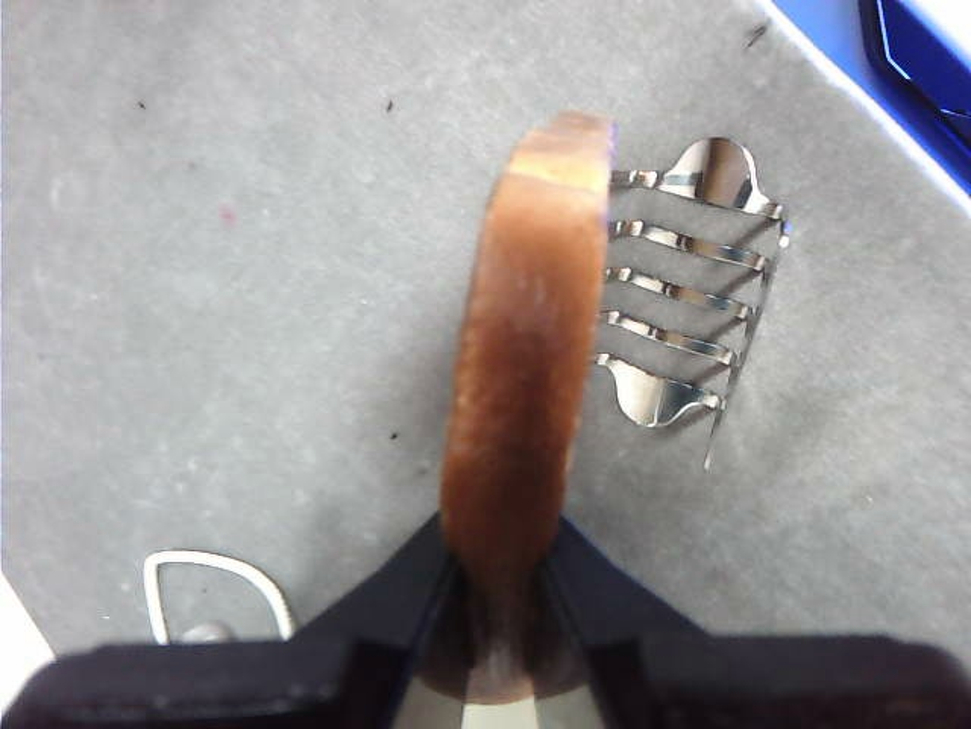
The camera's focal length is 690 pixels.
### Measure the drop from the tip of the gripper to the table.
17.4 centimeters

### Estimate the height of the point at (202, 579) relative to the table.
0.0 centimeters

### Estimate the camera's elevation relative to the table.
27.0 centimeters

